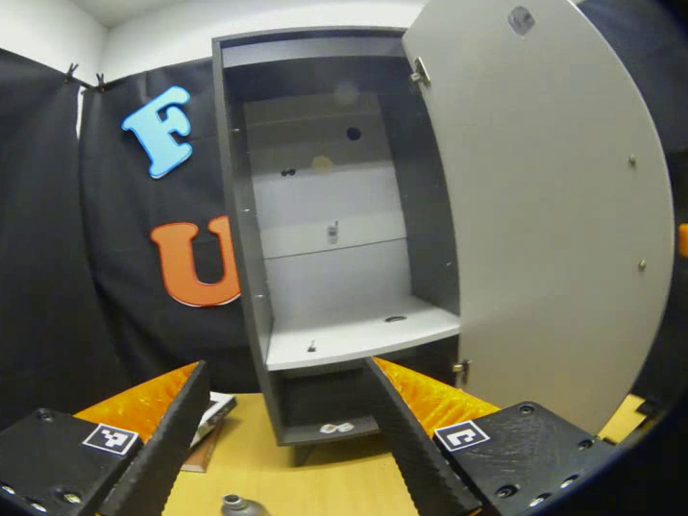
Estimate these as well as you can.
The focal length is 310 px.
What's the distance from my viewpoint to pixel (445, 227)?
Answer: 52.8cm
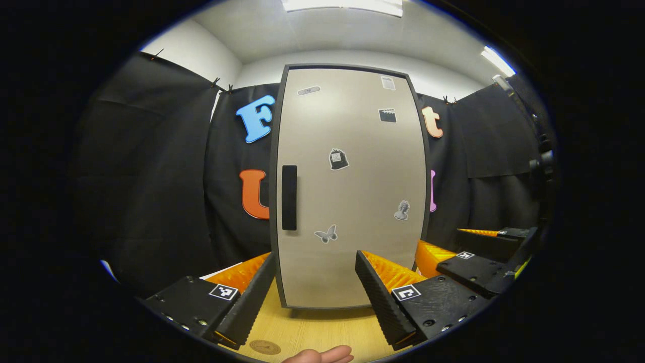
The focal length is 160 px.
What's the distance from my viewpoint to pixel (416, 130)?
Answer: 33.2cm
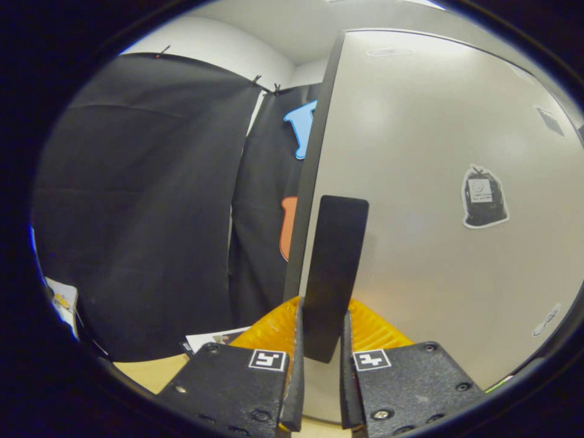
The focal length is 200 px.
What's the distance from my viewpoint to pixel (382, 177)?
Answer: 13.7cm
